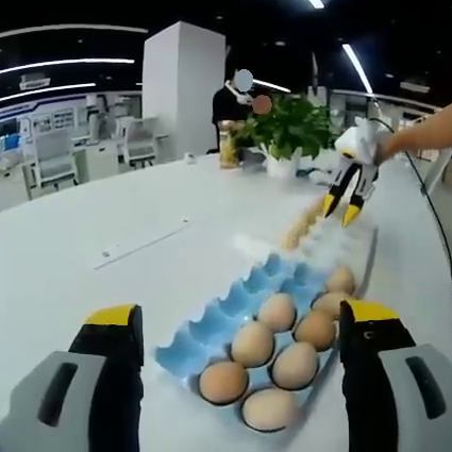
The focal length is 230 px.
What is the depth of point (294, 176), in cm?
88.2
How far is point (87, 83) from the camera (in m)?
3.977
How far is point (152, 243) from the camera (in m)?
0.415
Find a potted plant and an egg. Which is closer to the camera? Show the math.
Potted plant: at (295, 130), depth: about 72.3 cm
Egg: at (223, 380), depth: about 14.2 cm
Compare the depths: 14.2 < 72.3
Closer: egg
